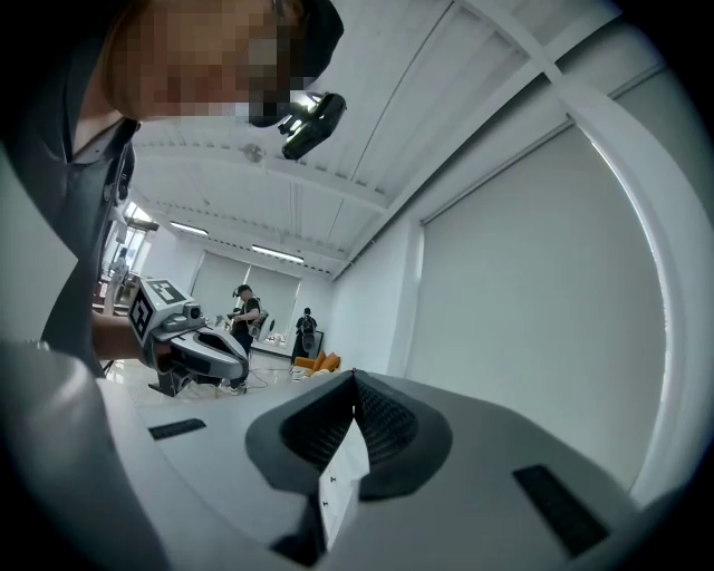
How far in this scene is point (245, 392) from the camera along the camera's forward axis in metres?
1.915

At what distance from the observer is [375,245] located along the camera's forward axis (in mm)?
2454

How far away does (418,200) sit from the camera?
1.482 metres

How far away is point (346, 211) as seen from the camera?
2195 millimetres

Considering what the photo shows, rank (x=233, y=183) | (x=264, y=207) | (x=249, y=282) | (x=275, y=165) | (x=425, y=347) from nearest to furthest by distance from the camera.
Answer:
(x=425, y=347) < (x=275, y=165) < (x=233, y=183) < (x=264, y=207) < (x=249, y=282)

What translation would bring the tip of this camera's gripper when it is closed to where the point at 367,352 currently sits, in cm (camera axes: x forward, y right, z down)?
(162.5, 11.6, 65.6)

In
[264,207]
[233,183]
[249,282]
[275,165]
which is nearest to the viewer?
[275,165]

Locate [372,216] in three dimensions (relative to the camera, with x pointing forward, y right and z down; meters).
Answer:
(2.202, 0.201, -0.962)

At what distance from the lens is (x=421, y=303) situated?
1405 mm

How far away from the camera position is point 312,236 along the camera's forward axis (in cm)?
307.3

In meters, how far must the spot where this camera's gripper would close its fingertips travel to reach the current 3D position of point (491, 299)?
1.032

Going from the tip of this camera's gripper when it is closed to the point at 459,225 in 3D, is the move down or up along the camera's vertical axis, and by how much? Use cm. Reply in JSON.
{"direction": "up", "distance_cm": 53.0}

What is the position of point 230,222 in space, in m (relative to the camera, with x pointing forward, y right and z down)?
(2.766, -2.529, -1.286)

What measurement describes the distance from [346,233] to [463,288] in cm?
216.3

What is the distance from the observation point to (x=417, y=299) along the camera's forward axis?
4.792 feet

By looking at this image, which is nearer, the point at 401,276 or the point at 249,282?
the point at 401,276

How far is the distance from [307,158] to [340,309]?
270.1 cm

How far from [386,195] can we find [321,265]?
10.168 feet

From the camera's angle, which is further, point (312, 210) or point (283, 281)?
point (283, 281)

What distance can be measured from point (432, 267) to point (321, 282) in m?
3.887

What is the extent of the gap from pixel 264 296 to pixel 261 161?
397.8 centimetres

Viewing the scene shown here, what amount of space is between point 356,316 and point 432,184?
1871 millimetres

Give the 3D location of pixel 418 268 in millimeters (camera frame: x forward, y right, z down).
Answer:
(1526, 579, -177)

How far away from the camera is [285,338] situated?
439.6 centimetres

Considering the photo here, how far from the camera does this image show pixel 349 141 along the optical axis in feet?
3.949

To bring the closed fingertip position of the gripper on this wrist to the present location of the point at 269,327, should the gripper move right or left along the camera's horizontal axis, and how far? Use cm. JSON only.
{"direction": "left", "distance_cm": 118.8}

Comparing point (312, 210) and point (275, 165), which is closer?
point (275, 165)
